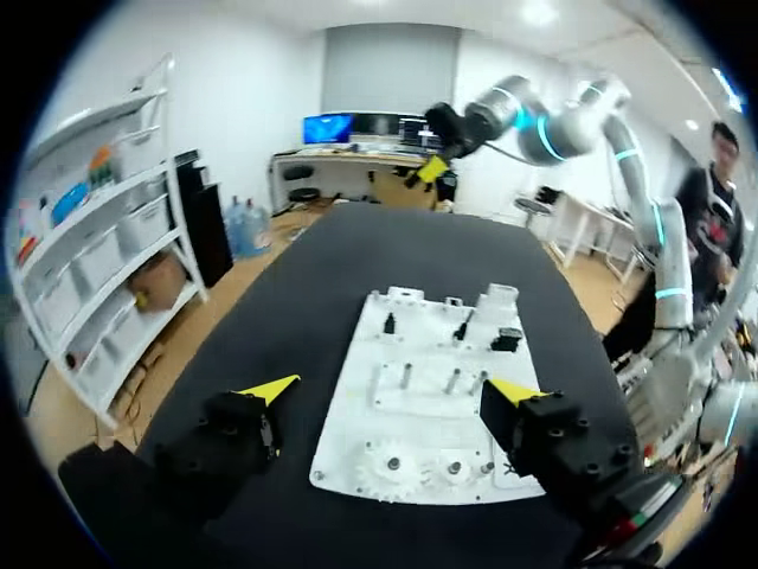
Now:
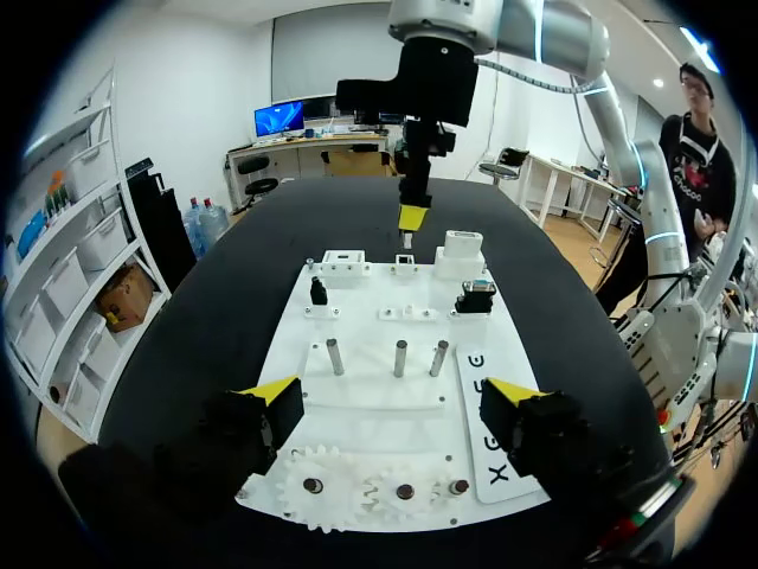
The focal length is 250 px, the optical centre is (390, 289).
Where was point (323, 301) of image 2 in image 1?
[392, 331]
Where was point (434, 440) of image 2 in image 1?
[468, 440]
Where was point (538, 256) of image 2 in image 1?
[560, 306]
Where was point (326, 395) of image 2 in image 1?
[394, 404]
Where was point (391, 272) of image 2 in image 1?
[443, 311]
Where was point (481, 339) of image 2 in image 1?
[508, 372]
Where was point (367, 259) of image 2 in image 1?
[425, 297]
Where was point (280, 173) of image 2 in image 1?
[322, 183]
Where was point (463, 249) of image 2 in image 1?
[502, 300]
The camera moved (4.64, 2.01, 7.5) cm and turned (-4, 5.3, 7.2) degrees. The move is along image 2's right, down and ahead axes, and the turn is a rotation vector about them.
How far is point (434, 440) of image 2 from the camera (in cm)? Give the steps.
Match in image 1: (468, 440)
Lens distortion: too large to triangulate
Estimated depth ~ 15.8 cm
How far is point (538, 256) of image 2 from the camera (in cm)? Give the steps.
Match in image 1: (560, 306)
Lens distortion: too large to triangulate
Estimated depth ~ 37.8 cm
